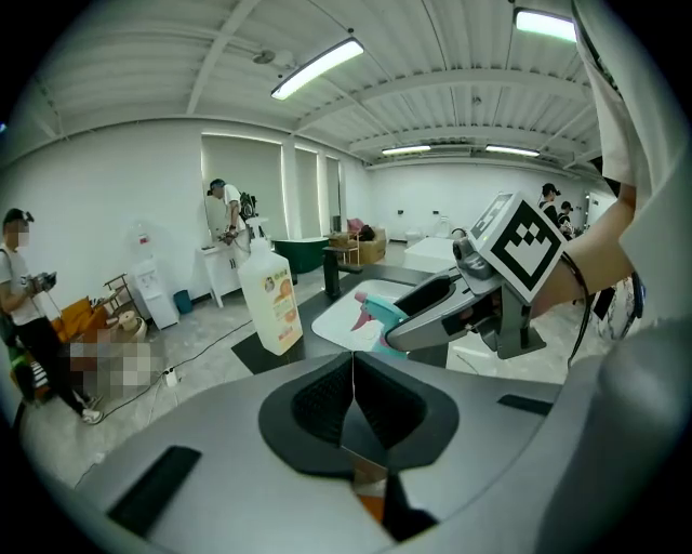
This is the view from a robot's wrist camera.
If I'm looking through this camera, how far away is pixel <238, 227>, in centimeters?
161.6 centimeters
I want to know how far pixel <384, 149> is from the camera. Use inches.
128.6 inches
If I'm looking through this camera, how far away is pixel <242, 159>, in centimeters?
206.5 centimeters
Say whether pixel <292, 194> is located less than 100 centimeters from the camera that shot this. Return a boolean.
False
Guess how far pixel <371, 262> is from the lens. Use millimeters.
3160 millimeters
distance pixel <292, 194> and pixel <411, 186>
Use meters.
3.505 meters
